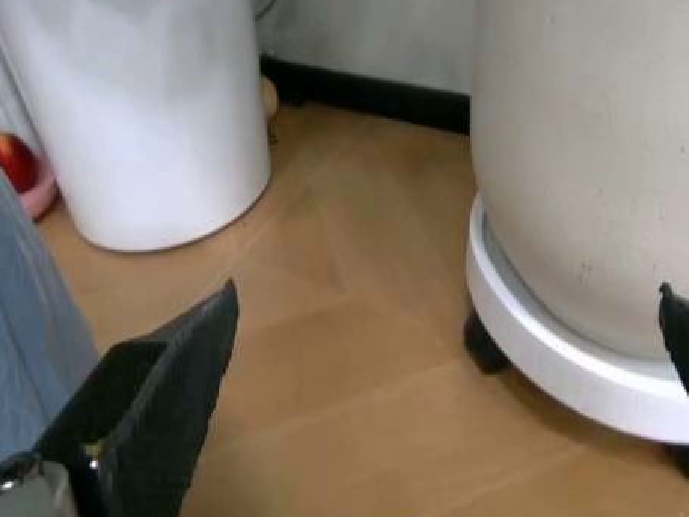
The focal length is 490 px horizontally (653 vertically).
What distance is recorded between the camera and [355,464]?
0.52 metres

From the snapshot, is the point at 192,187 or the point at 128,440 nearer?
the point at 128,440

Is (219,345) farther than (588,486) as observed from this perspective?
No

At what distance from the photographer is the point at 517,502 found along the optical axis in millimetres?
468

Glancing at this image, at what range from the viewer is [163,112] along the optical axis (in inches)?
28.53

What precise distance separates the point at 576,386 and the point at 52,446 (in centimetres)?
46.2

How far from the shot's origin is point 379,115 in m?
1.08

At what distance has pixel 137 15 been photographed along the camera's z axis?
0.66 m

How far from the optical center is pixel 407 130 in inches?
40.55

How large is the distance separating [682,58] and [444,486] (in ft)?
1.17

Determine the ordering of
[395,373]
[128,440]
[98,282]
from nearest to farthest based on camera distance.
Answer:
[128,440] < [395,373] < [98,282]

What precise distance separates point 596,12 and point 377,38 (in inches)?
29.37

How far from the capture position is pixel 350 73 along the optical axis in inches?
43.06

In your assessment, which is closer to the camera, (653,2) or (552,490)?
(653,2)

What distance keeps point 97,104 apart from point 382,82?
558 millimetres

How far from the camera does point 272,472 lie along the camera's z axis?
527mm

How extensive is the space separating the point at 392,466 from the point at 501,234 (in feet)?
0.72

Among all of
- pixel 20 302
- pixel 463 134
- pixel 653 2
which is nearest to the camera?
pixel 20 302

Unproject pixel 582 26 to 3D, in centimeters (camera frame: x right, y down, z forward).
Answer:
(17.0, -12.4, 33.5)

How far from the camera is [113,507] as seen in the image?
7.4 cm

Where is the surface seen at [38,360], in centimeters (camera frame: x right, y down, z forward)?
(-13.8, 3.5, 23.3)

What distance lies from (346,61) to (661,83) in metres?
0.84

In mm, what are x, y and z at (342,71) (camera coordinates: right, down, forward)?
(2, -310, 1106)
